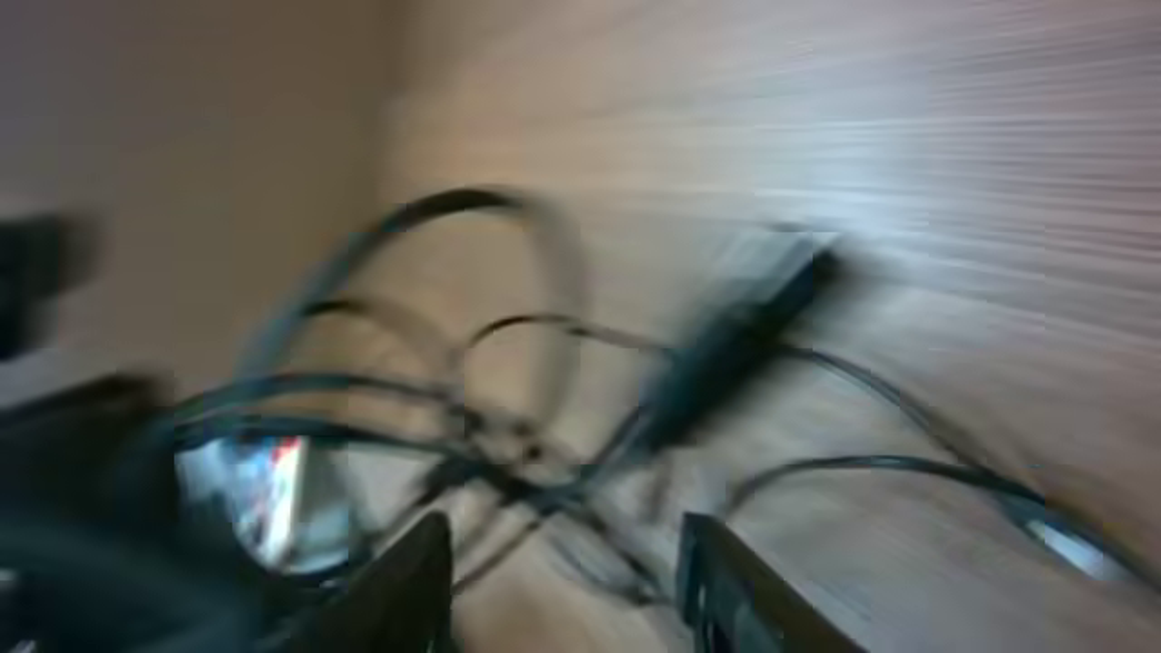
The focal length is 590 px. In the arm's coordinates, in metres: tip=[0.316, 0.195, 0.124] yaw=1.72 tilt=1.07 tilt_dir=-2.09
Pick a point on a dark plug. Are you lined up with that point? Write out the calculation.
Dark plug: at (737, 345)
Spot straight below the gripper: (952, 483)
Gap right in the picture ≈ -0.078 m
Gap up in the picture ≈ 0.048 m
Picture right, in the arm's axes = (cos(yaw), sin(yaw)) = (cos(1.72), sin(1.72)) = (-0.149, 0.989)
Picture up, in the arm's axes = (-sin(yaw), cos(yaw)) = (-0.989, -0.149)
Move = gap right × picture right + gap up × picture up = -0.078 × (-0.149, 0.989) + 0.048 × (-0.989, -0.149) = (-0.036, -0.084) m
Goal = tip + move = (0.316, 0.195) + (-0.036, -0.084) = (0.280, 0.111) m
Length of the move = √((-0.036)² + (-0.084)²) = 0.091 m
Lined up (within 0.02 m)? 0.091 ≥ 0.02, so no
